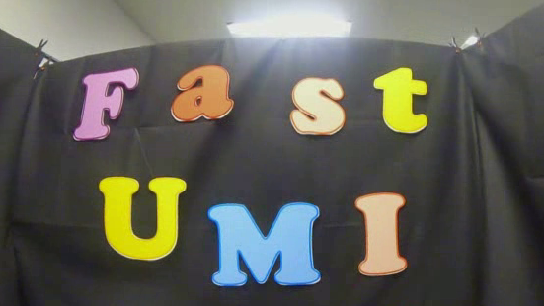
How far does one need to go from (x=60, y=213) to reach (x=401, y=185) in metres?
1.193

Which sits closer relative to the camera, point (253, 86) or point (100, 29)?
point (253, 86)

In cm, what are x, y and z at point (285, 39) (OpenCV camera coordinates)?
(4.2, -50.7, 117.4)

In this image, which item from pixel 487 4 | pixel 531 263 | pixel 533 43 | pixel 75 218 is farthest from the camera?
pixel 487 4

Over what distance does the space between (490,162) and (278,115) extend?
0.739m

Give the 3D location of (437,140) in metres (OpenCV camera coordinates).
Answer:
(0.567, -0.061, 0.981)

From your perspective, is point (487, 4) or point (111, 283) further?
point (487, 4)

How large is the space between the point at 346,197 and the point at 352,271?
257 millimetres

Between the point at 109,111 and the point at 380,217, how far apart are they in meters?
1.039

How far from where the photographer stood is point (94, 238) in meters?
0.933

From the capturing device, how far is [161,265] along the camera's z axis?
35.49 inches

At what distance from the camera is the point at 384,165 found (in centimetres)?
96.2

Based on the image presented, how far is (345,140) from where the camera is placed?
100.3 centimetres

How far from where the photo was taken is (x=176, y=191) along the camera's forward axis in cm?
97.4

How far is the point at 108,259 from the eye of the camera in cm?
91.5

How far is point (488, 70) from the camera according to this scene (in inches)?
37.84

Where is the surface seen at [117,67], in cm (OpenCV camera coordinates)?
(-61.9, -39.7, 111.4)

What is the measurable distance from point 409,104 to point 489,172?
15.63 inches

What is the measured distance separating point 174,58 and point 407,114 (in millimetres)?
921

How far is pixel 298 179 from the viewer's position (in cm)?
96.2

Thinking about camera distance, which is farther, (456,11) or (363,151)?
(456,11)

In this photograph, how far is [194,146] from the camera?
102.4 centimetres

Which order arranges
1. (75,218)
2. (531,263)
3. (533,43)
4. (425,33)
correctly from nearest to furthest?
(531,263) < (533,43) < (75,218) < (425,33)
